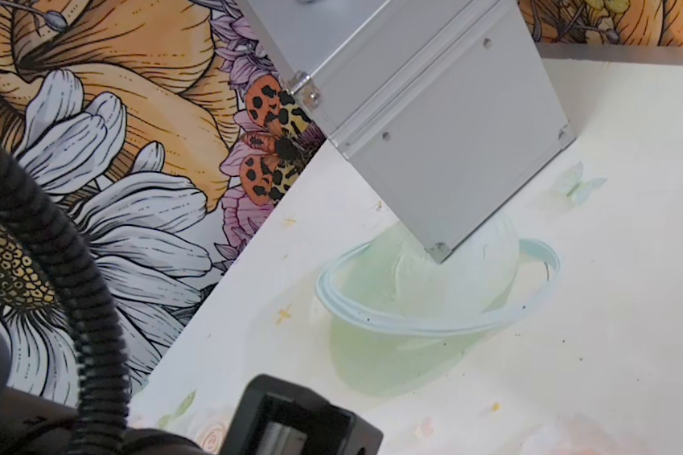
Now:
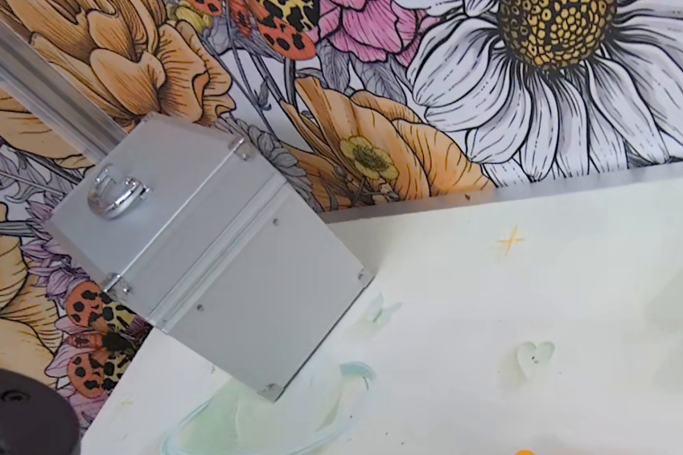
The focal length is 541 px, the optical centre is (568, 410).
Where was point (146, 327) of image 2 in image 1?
[319, 140]
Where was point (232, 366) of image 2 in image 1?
[402, 209]
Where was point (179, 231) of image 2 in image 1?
[381, 32]
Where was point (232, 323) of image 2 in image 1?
[415, 162]
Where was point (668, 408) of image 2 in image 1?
out of view
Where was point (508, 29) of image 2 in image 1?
out of view
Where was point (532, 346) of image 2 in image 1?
out of view
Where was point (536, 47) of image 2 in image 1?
out of view
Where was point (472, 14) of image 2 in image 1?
out of view
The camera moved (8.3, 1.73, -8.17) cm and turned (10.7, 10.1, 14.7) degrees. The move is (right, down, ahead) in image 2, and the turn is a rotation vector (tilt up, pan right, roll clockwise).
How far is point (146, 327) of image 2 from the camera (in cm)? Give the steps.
Same point in image 1: (319, 140)
Lens distortion: small, but non-square pixels can throw off triangulation
Depth by eye ≈ 74.5 cm
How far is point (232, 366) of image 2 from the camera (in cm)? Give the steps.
Same point in image 1: (402, 209)
Lens distortion: small, but non-square pixels can throw off triangulation
Depth by eye ≈ 49.9 cm
